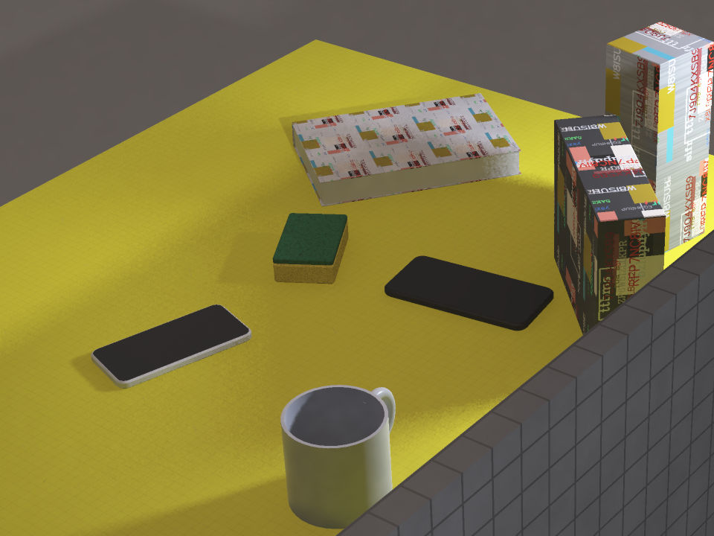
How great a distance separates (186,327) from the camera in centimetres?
172.4

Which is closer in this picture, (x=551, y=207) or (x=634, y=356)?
(x=634, y=356)

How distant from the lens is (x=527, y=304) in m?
1.725

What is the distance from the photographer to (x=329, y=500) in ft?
4.761

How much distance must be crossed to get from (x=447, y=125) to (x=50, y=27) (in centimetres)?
289.7

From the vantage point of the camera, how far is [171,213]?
1.936 metres

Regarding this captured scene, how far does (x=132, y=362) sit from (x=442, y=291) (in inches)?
12.15

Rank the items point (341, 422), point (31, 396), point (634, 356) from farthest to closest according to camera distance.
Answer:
point (31, 396) > point (341, 422) > point (634, 356)

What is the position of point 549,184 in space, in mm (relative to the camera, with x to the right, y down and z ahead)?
(208, -90, 1945)

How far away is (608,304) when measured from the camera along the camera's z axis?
1.605 m

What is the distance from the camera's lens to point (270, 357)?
1.686m

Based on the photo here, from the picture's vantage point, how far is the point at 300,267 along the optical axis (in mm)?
1786

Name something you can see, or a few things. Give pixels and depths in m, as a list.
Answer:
- phone (170, 346): 1.696 m
- box (602, 217): 1.565 m

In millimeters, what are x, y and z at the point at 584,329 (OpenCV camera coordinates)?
(212, 57, 1675)

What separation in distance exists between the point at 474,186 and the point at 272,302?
303 millimetres

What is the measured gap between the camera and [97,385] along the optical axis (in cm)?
166.1

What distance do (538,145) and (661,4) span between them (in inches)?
107.59

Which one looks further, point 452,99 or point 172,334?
point 452,99
